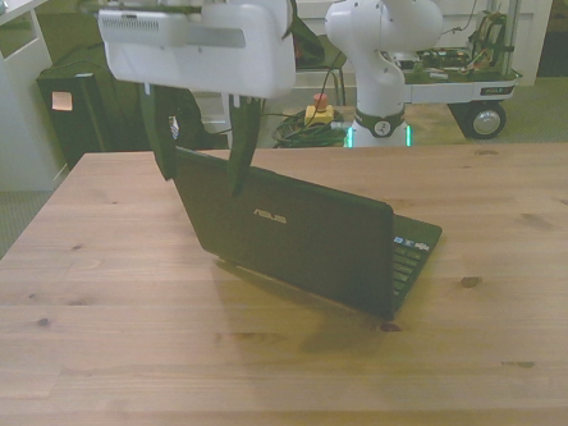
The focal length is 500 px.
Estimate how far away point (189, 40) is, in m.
0.429
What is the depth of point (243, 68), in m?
0.406
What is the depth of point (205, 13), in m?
0.409
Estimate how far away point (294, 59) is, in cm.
41.5
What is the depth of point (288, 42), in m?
0.404
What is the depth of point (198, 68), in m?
0.430
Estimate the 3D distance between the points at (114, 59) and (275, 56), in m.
0.184
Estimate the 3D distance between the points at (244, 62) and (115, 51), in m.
0.152
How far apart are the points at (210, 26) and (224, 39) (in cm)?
1.7
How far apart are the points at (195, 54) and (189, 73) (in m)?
0.018
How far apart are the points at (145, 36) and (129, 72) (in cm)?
4.0
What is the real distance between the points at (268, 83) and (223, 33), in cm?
5.8
